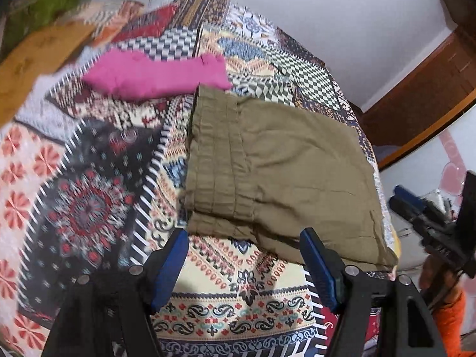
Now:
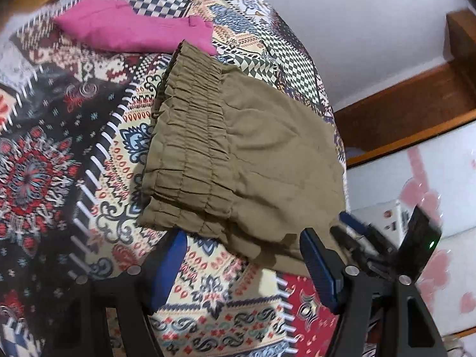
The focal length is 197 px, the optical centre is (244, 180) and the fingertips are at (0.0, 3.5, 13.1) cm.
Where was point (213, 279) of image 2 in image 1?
[248, 273]
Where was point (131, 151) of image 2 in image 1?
[174, 180]
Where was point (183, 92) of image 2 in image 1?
[207, 128]
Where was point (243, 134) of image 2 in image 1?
[261, 154]
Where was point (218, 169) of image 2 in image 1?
[241, 185]
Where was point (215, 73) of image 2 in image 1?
[231, 107]
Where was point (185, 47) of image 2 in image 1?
[201, 90]
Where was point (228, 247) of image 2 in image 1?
[259, 246]
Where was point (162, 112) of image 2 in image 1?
[193, 148]
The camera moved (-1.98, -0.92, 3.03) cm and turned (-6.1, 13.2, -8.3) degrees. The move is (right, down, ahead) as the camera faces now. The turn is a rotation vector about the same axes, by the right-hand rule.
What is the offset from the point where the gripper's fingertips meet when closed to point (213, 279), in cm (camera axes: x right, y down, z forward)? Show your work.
Match in image 1: (248, 273)
Lens distortion: large, but it mostly cancels out here
Without the rotation = (248, 273) rotated by (6.1, -13.2, 8.3) degrees = (191, 247)
Disparity in y = 247 - 279 = -32 px
Pixels from centre = 247 - 180 = 67 px
Depth = (focal length * move down - pixels from centre * move ahead) / disparity = (197 * (-0.92) - 67 * 3.03) / (-32) = (-181.24 - 203.01) / (-32) = -384.25 / (-32) = 12.0 cm
Right of the camera ≈ -2.1 cm
Down from the camera ≈ 6.7 cm
From the fingertips = (right, down, depth) - fingertips = (-2.1, 6.7, 12.0) - (0.0, 3.5, 13.1) = (-2.1, 3.2, -1.1) cm
If I closed now, would that point be between the fingertips? no
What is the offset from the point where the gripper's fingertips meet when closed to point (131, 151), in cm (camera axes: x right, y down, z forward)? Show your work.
Match in image 1: (174, 180)
Lens distortion: too large to triangulate
Estimated depth ≈ 11.9 cm
Right of the camera ≈ -7.8 cm
Down from the camera ≈ -2.0 cm
From the fingertips = (right, down, depth) - fingertips = (-7.8, -2.0, 11.9) - (0.0, 3.5, 13.1) = (-7.8, -5.5, -1.2) cm
If I closed now, would that point be between the fingertips? no
